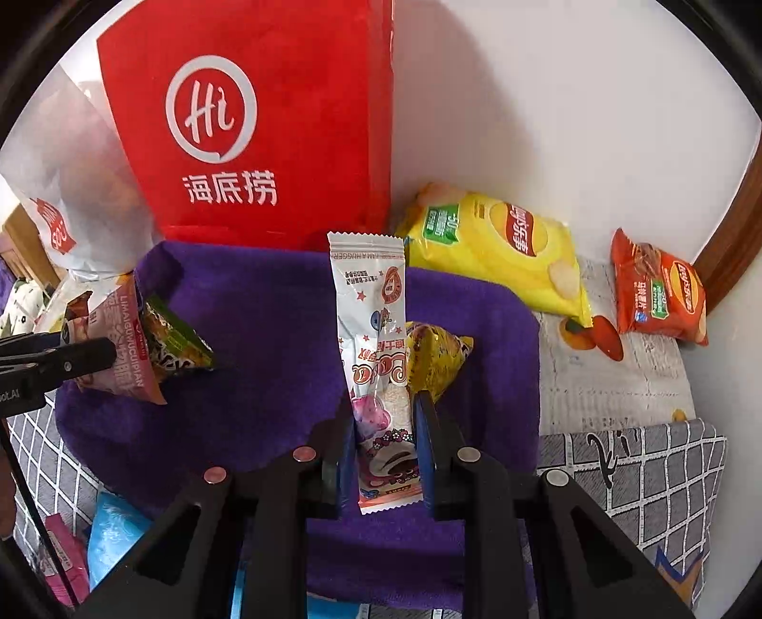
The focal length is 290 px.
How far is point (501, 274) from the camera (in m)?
0.212
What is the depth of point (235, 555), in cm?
4.8
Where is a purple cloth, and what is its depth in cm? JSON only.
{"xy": [267, 334], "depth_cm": 20.4}
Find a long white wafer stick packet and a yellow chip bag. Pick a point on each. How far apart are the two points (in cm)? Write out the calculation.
Long white wafer stick packet: at (376, 362), depth ≈ 9.9 cm
Yellow chip bag: at (496, 253), depth ≈ 21.6 cm
Gap across the image ≈ 11.3 cm
Depth gap = 21.6 − 9.9 = 11.7 cm
Total distance = √(gap across the image² + depth gap²) = √(11.3² + 11.7²) = 16.3 cm
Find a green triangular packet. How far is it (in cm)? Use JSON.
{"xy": [179, 341], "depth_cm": 15.3}
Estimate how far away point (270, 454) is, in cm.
15.5
